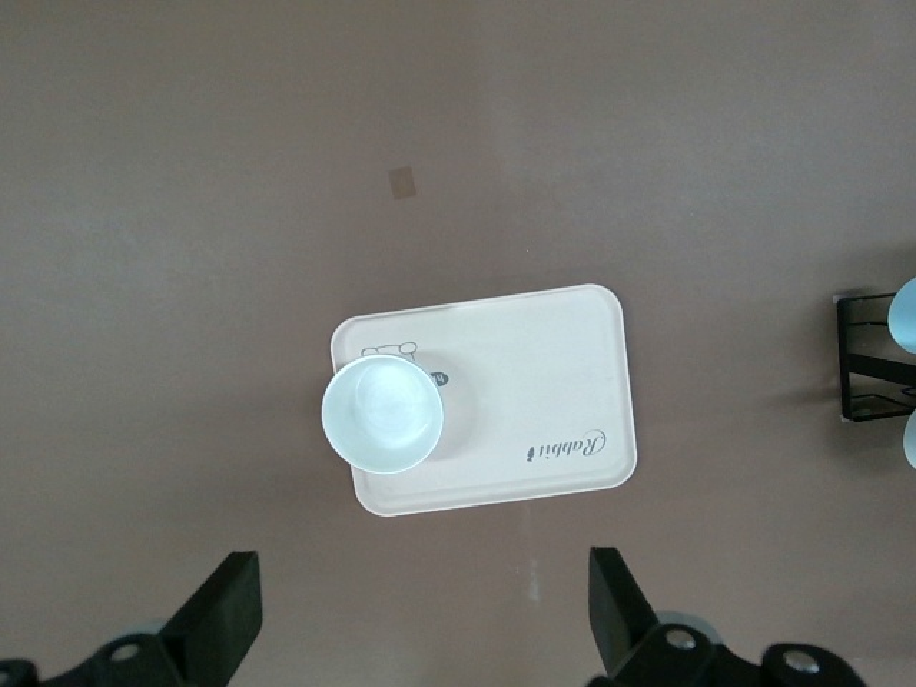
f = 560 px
How far laterally do the gripper fingers have to travel to be aligned with the tray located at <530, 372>?
8.1 cm right
In this wrist-cam shot, is the white bowl located at <382, 415> on the left or the right side of the fingers?
left
Determine the axial distance between the fingertips and the white bowl located at <382, 415>.
41.5 cm
How deep is the tray relative to the fingertips, in the gripper's pointing direction?
42.4 cm
